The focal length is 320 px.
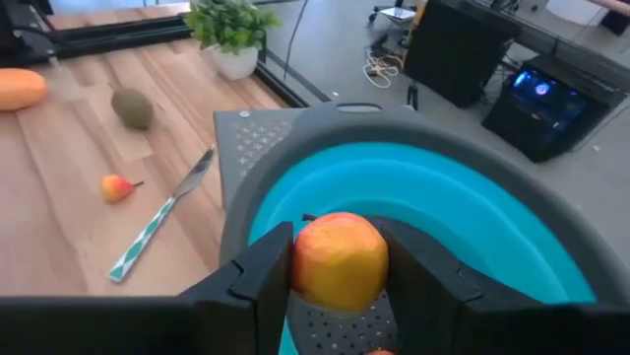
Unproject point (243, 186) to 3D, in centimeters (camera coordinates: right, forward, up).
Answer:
(-3.5, 16.1, -0.4)

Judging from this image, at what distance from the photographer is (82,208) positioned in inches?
15.31

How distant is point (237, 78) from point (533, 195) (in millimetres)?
555

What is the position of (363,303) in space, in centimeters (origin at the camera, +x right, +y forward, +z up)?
(1.4, 8.9, -3.4)

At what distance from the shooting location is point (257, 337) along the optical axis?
0.212ft

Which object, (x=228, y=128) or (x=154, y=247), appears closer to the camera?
(x=228, y=128)

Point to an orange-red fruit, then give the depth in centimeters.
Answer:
(340, 261), 8.6 centimeters

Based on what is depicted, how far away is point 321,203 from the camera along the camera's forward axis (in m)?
0.213

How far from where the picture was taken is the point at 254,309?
61 mm

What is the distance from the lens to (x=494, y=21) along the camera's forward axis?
2059 millimetres

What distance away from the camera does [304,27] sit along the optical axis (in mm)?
2878

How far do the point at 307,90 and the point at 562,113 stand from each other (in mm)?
1580

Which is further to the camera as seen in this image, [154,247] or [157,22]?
[157,22]

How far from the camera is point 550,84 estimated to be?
1.891 metres

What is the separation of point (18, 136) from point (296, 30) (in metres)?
2.692

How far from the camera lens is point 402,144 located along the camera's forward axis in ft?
0.723

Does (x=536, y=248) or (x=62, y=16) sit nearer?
(x=536, y=248)

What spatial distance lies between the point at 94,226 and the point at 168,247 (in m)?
0.093
